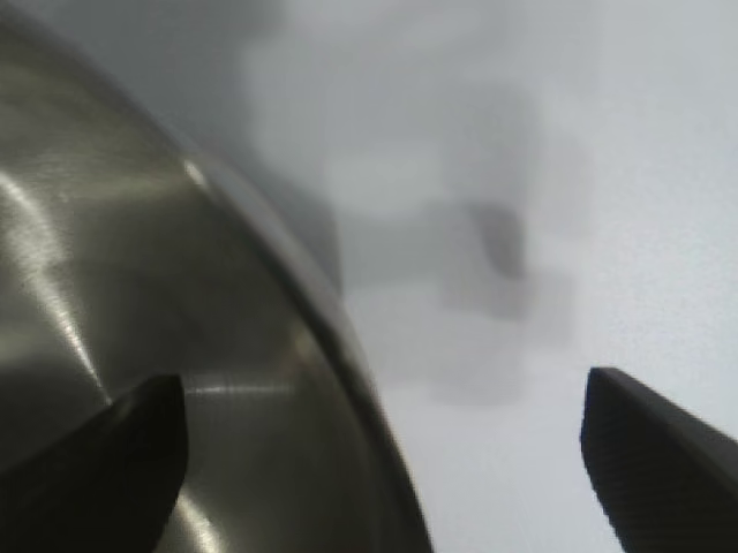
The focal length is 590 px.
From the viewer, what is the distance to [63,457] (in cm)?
8.7

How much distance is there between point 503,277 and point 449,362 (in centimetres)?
2.6

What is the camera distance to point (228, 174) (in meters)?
0.148

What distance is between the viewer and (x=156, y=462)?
0.102 m

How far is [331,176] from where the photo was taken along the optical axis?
14.7 centimetres

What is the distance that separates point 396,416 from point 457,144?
0.071m

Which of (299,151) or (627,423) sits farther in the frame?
(299,151)

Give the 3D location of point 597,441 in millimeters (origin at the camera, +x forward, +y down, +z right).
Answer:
(110, 33, 42)

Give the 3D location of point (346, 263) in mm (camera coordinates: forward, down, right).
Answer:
(149, 0, -7)

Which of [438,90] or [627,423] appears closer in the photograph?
[627,423]

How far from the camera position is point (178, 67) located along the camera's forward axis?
147 millimetres

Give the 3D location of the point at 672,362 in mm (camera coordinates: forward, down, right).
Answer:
(145, 24, 73)

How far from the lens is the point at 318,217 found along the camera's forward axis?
148mm

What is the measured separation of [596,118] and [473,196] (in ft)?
0.109

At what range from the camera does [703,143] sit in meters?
0.138

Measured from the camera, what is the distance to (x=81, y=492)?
7.9cm

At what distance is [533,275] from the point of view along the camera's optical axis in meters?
0.145

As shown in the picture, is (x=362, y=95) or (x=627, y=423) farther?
(x=362, y=95)

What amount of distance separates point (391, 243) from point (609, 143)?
0.185ft

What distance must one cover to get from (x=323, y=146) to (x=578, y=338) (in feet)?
0.258

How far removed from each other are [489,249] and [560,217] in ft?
0.061
